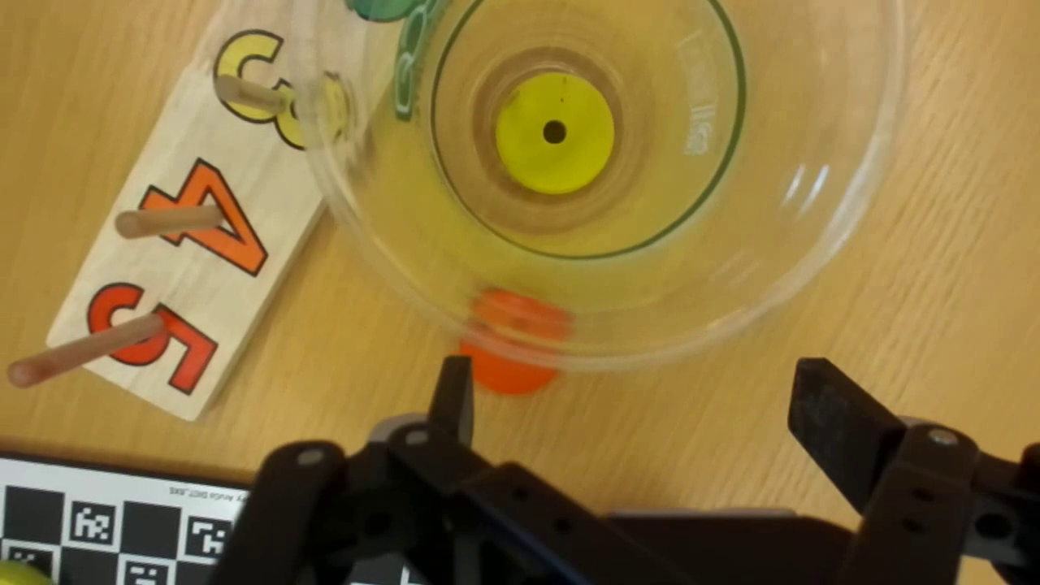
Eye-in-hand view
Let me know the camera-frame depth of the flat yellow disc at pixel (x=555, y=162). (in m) 0.188 m
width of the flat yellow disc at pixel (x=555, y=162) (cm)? 3.7 cm
